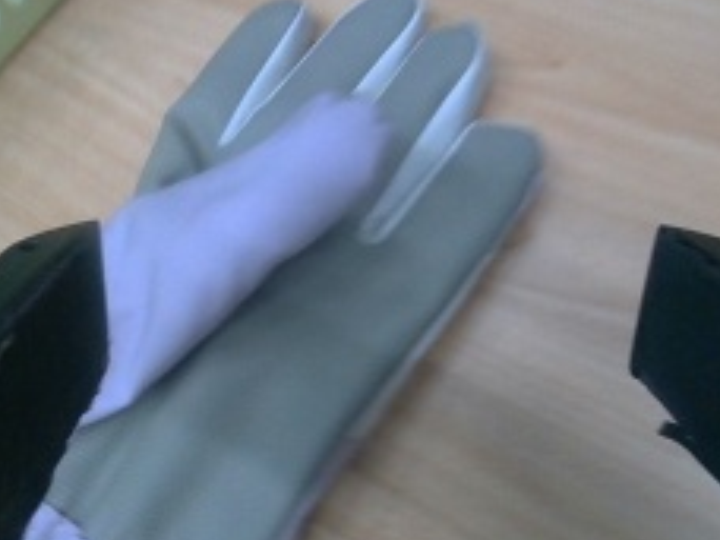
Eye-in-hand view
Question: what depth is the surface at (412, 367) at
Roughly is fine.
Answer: 20 centimeters

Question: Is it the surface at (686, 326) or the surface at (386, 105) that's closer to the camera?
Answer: the surface at (686, 326)

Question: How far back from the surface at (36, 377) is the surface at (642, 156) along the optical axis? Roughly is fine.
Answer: 14 centimeters

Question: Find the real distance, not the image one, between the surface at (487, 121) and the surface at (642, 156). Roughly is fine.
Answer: 5 centimeters

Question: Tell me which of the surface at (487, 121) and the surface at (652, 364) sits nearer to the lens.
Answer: the surface at (652, 364)

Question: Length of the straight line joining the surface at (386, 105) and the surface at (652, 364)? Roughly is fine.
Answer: 13 centimeters

